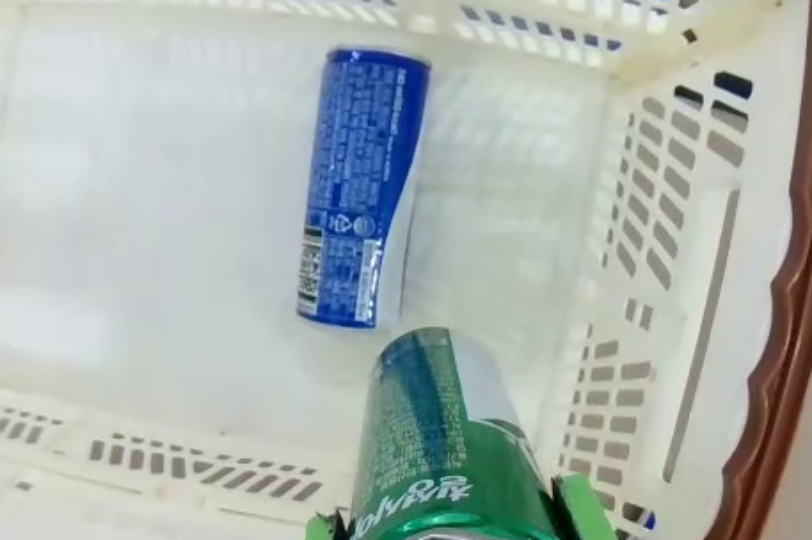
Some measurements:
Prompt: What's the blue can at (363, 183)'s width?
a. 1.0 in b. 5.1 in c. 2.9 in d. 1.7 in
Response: d.

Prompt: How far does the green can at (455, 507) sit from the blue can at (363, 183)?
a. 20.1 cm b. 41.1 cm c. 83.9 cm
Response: a.

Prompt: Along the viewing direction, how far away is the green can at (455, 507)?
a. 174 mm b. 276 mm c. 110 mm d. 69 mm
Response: c.

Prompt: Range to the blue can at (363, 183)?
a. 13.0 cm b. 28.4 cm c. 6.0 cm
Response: b.

